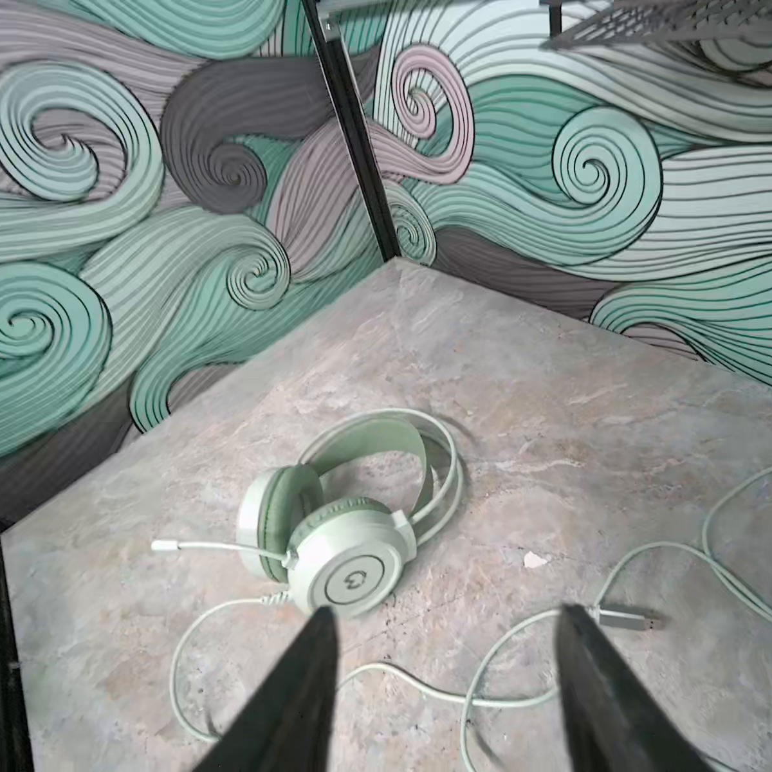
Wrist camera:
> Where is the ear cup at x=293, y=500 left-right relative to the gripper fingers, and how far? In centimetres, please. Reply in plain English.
The arm's lateral step to align the jaws with the ear cup at x=293, y=500 is 13.6 cm to the left.
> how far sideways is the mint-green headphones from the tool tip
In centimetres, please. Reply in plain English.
The side offset from the fingertips to the mint-green headphones works out to 7.8 cm to the left.
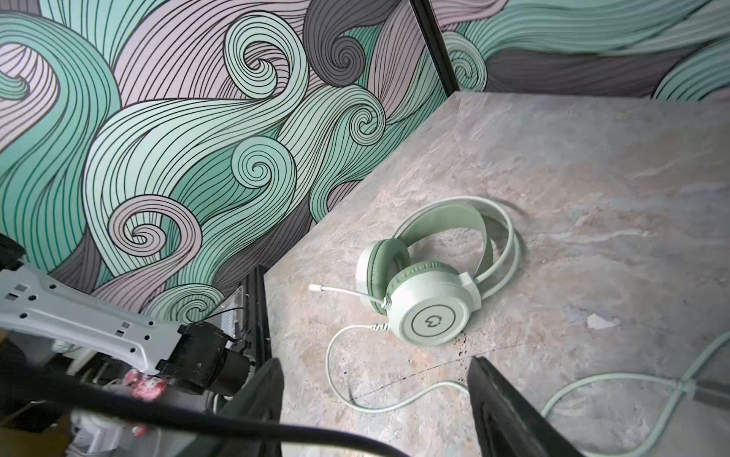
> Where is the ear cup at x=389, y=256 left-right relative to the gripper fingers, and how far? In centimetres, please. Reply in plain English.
The arm's lateral step to align the jaws with the ear cup at x=389, y=256 is 2.3 cm to the right.
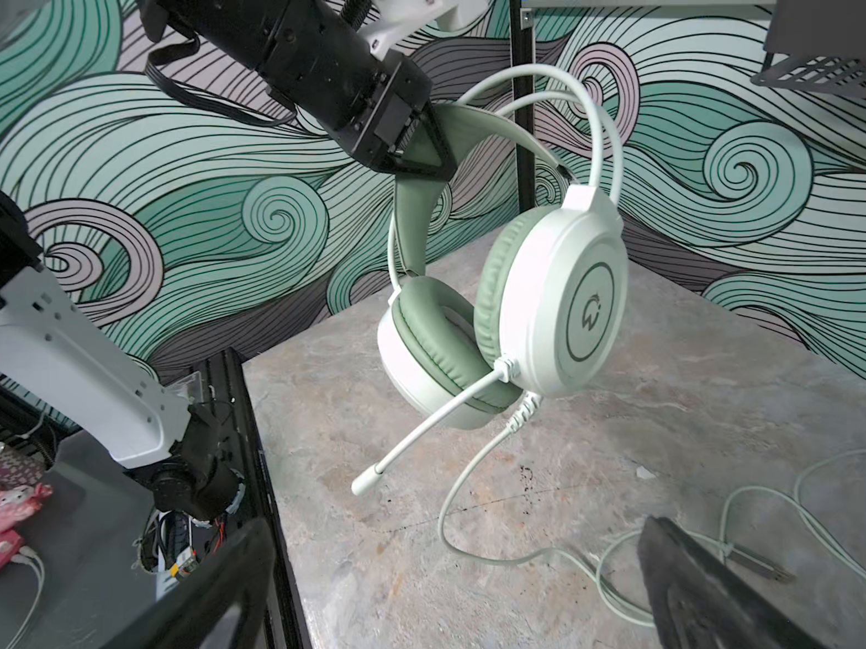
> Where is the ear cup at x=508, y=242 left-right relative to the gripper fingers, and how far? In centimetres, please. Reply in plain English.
The arm's lateral step to align the jaws with the ear cup at x=508, y=242 is 3.3 cm to the right.
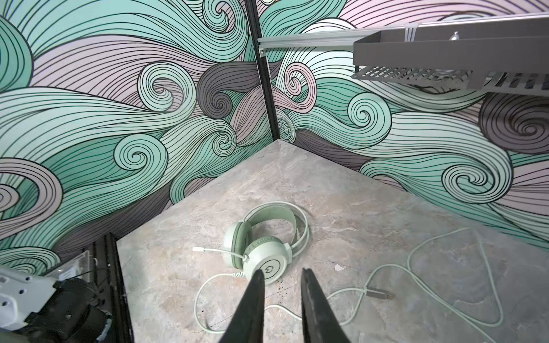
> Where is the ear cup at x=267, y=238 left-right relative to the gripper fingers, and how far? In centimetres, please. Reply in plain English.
The arm's lateral step to align the jaws with the ear cup at x=267, y=238 is 2.8 cm to the left.
